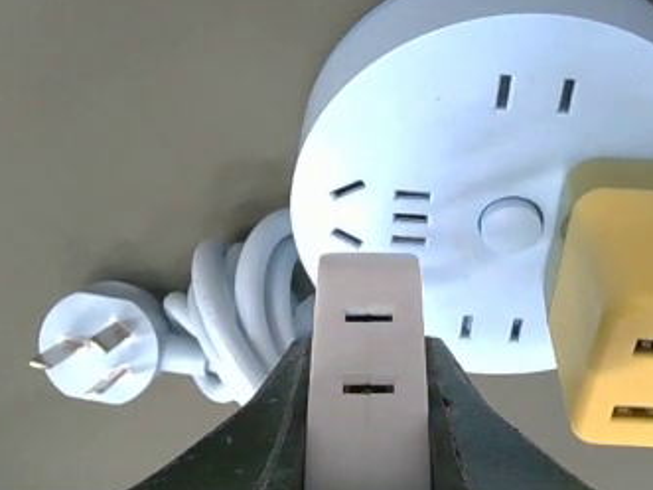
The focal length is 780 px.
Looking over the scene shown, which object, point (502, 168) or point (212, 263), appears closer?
point (502, 168)

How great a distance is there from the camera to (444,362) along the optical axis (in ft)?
0.414

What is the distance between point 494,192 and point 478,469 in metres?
0.093

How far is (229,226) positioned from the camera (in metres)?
0.226

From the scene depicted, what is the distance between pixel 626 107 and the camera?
0.151 metres

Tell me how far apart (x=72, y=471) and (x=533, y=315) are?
22.6 cm

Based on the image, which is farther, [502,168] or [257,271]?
[257,271]

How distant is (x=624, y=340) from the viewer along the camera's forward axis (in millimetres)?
132

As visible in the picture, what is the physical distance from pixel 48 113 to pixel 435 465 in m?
0.153

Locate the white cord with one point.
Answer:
(225, 315)

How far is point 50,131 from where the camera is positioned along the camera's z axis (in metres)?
0.213

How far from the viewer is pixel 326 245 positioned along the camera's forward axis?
0.601 ft

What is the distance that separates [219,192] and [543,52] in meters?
0.104

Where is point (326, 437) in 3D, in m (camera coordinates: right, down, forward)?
(0.000, 0.026, 0.107)

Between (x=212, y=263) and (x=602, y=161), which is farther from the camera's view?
(x=212, y=263)

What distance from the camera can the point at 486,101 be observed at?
155 mm

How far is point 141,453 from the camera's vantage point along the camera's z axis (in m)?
0.315

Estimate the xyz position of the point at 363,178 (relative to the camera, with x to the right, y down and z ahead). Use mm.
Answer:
(8, -14, 170)
